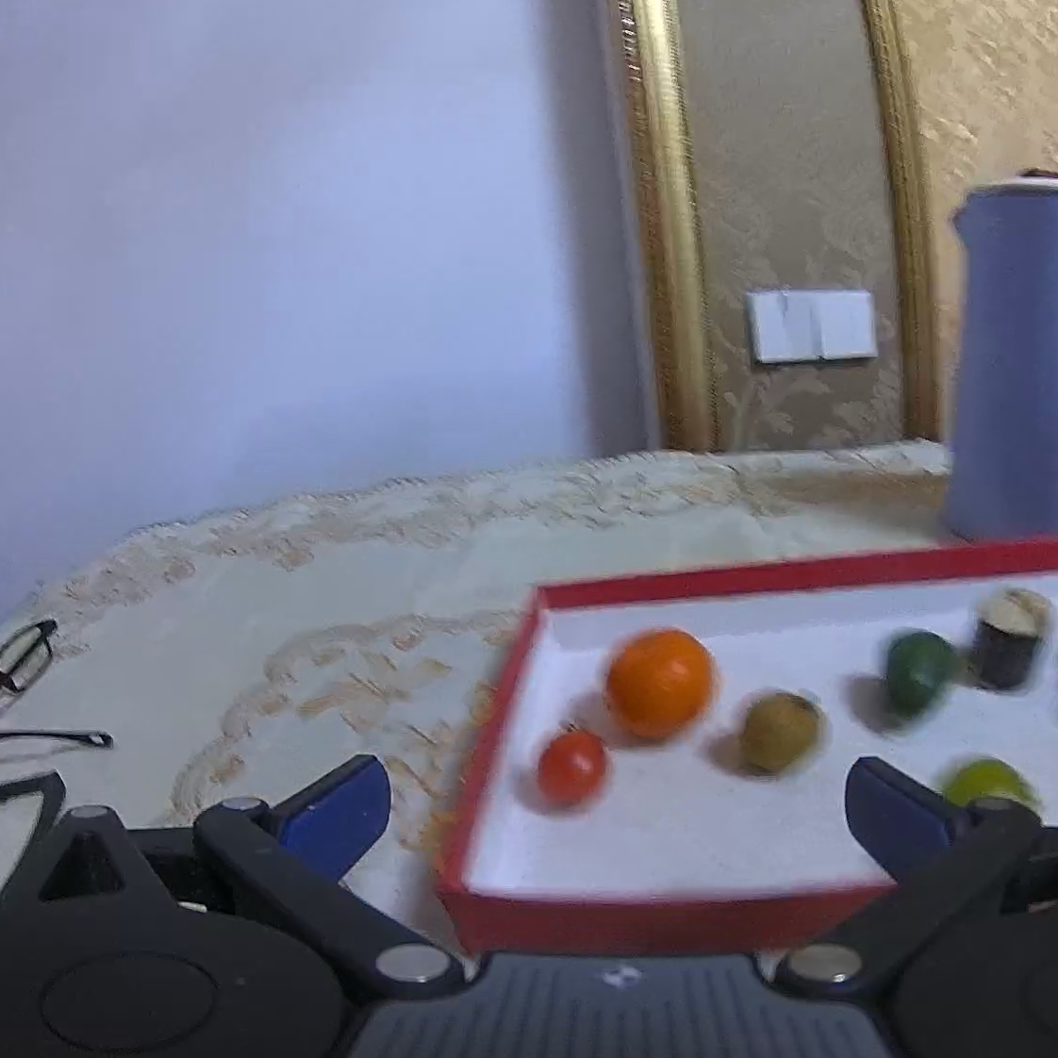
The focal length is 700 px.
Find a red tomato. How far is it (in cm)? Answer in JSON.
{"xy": [574, 762], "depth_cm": 22.9}
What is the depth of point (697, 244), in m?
0.78
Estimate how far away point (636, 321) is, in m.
0.89
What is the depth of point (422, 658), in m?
0.34
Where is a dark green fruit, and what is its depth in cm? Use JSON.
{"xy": [920, 660], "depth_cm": 24.8}
